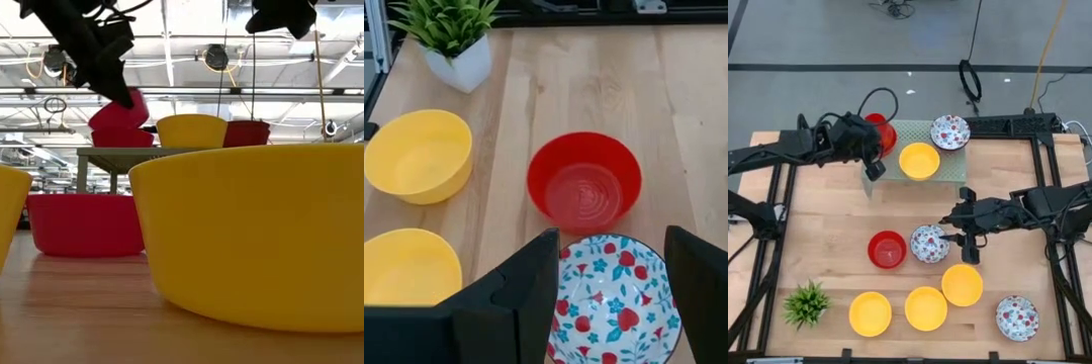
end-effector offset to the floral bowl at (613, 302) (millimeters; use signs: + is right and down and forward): [+23, +156, +152]
